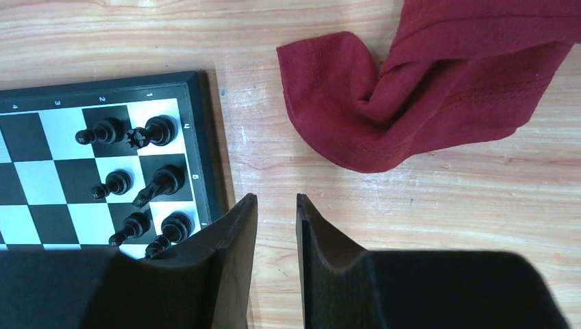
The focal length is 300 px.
[request] Measure the straight-line distance from pixel (x=292, y=284) to pixel (x=556, y=133). Give it in centimeters.
[reply] 18.8cm.
[request] Pick the nearer of pixel (x=556, y=133) and pixel (x=292, y=284).
[reply] Pixel (x=556, y=133).
[request] I want to know how far pixel (x=257, y=153) is from the camera. Give it in centimeters.
[reply] 19.0cm.
[request] If I'm looking through this camera, how far away is pixel (x=414, y=153)? Give it in centimeters.
[reply] 16.9cm.
[request] Please compute the straight-line distance between pixel (x=414, y=153) and pixel (x=326, y=189). Give it in centimeters.
[reply] 5.7cm.
[request] In this picture, how far from the camera is pixel (x=90, y=66)? Give it in centimeters.
[reply] 18.9cm.
